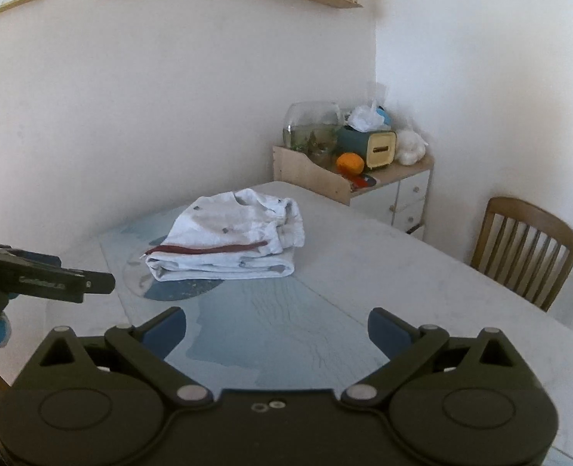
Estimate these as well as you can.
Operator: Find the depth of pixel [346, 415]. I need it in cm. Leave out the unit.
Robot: 4.9
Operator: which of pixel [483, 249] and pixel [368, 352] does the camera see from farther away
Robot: pixel [483, 249]
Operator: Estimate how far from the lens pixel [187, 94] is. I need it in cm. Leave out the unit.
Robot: 72.0
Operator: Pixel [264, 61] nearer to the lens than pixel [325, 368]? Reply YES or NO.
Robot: NO
